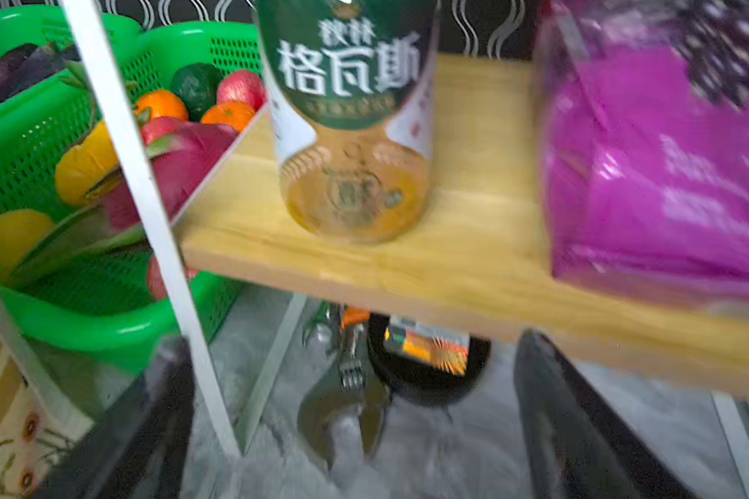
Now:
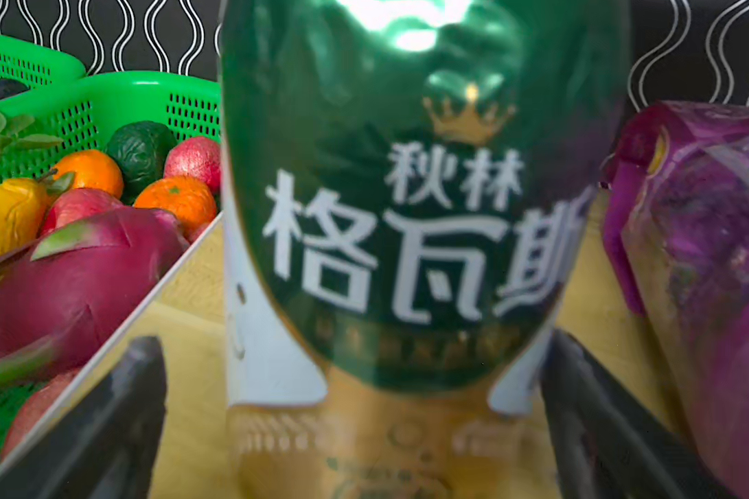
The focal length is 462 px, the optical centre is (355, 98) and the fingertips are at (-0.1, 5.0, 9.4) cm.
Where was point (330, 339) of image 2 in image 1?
[313, 111]
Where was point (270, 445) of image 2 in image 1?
[299, 173]
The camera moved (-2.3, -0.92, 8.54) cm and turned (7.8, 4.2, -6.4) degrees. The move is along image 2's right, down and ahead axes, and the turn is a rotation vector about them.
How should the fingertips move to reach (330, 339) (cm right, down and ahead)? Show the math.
In image 1: (313, 111)
Lens distortion: small
Without the rotation = (313, 111) rotated by (-7.8, -4.2, 6.4) degrees = (273, 168)
Disparity in y = 168 − 339 = -171 px
Pixels from centre = 168 − 98 = 70 px
Depth = (focal length × move down − pixels from centre × move ahead) ÷ disparity = (462 × (-0.92) − 70 × 8.54) ÷ (-171) = (-425.04 − 597.8) ÷ (-171) = -1022.84 ÷ (-171) = 6.0 cm
Right of the camera ≈ -0.3 cm
Down from the camera ≈ 2.9 cm
Offset = (right, down, depth) − fingertips = (-0.3, 2.9, 6.0) − (-0.1, 5.0, 9.4) = (-0.2, -2.1, -3.4) cm
Would the fingertips close on that exact spot? no
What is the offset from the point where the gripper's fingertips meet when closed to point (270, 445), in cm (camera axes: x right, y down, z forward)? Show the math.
In image 1: (299, 173)
Lens distortion: small
Without the rotation = (299, 173) rotated by (-7.8, -4.2, 6.4) degrees = (250, 232)
Disparity in y = 232 − 445 = -213 px
Pixels from centre = 232 − 98 = 134 px
Depth = (focal length × move down − pixels from centre × move ahead) ÷ disparity = (462 × (-0.92) − 134 × 8.54) ÷ (-213) = (-425.04 − 1144.36) ÷ (-213) = -1569.4 ÷ (-213) = 7.4 cm
Right of the camera ≈ -1.3 cm
Down from the camera ≈ 5.3 cm
Offset = (right, down, depth) − fingertips = (-1.3, 5.3, 7.4) − (-0.1, 5.0, 9.4) = (-1.2, 0.3, -2.0) cm
Would the fingertips close on that exact spot? yes
